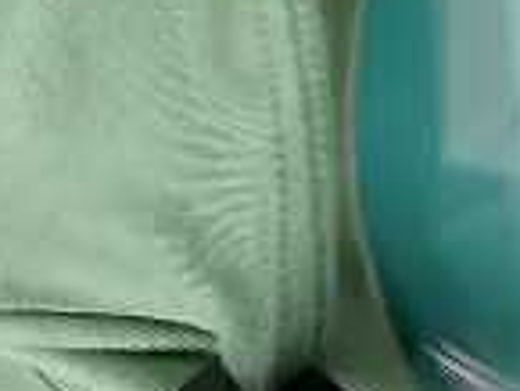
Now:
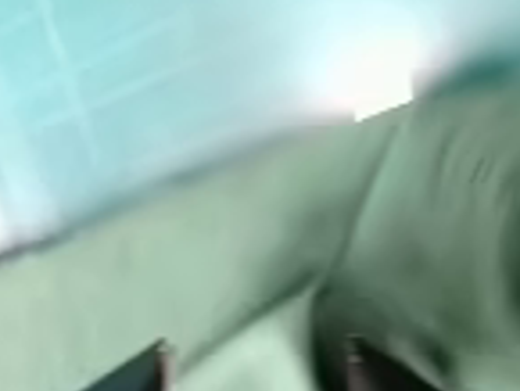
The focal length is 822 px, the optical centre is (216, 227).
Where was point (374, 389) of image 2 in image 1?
on the gripper
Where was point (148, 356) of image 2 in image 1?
on the gripper
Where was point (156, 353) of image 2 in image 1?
on the gripper
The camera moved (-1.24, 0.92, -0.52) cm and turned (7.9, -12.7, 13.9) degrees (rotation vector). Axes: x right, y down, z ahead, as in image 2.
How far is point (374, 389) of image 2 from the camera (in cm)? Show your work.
Same point in image 1: it moves with the camera, so can't triangulate
Depth by eye ≈ 16.5 cm
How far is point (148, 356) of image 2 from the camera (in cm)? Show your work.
Same point in image 1: it moves with the camera, so can't triangulate
Depth by eye ≈ 18.3 cm
